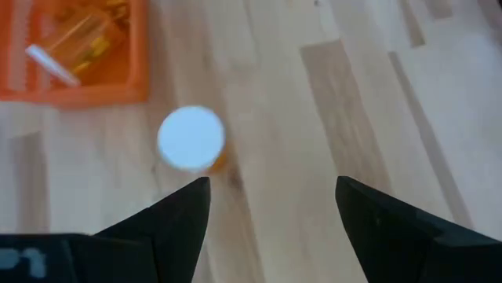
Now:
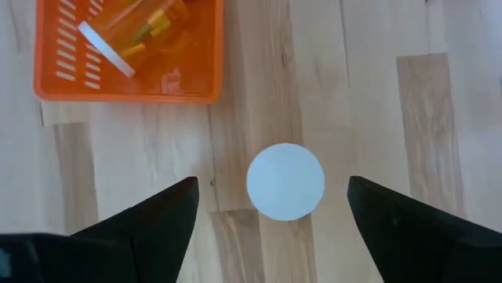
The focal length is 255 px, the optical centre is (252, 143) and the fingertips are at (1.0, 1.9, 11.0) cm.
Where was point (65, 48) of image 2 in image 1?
[16, 65]
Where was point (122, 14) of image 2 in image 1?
[63, 38]
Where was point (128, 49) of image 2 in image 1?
[75, 67]
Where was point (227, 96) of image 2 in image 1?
[161, 94]
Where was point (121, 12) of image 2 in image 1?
[62, 36]
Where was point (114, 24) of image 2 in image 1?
[57, 46]
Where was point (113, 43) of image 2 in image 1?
[59, 60]
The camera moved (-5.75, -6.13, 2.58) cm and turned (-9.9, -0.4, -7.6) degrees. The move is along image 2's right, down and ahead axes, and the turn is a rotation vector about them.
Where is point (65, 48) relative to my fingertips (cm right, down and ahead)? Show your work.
Match in image 1: (16, 65)
Lens distortion: small
Without the rotation = (16, 65) rotated by (9.9, 0.4, 7.6) degrees = (16, -20)
Disparity in y = -20 - 48 = -68 px
Pixels from centre = -20 - 143 = -163 px
Depth = (focal length * move down - pixels from centre * move ahead) / disparity = (255 * (-6.13) - (-163) * 2.58) / (-68) = (-1563.15 - (-420.54)) / (-68) = -1142.61 / (-68) = 16.8 cm
Right of the camera ≈ -12.5 cm
Down from the camera ≈ -6.4 cm
Offset = (right, down, depth) - fingertips = (-12.5, -6.4, 16.8) - (1.0, 1.9, 11.0) = (-13.5, -8.3, 5.8) cm
Between the fingers? no
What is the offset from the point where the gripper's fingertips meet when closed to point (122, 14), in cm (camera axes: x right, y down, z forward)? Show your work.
Match in image 1: (63, 38)
Lens distortion: small
Without the rotation = (63, 38) rotated by (9.9, 0.4, 7.6) degrees = (67, -45)
Disparity in y = -45 - 14 = -59 px
Pixels from centre = -45 - 143 = -188 px
Depth = (focal length * move down - pixels from centre * move ahead) / disparity = (255 * (-6.13) - (-188) * 2.58) / (-59) = (-1563.15 - (-485.04)) / (-59) = -1078.11 / (-59) = 18.3 cm
Right of the camera ≈ -9.5 cm
Down from the camera ≈ -9.4 cm
Offset = (right, down, depth) - fingertips = (-9.5, -9.4, 18.3) - (1.0, 1.9, 11.0) = (-10.5, -11.3, 7.3) cm
Between the fingers? no
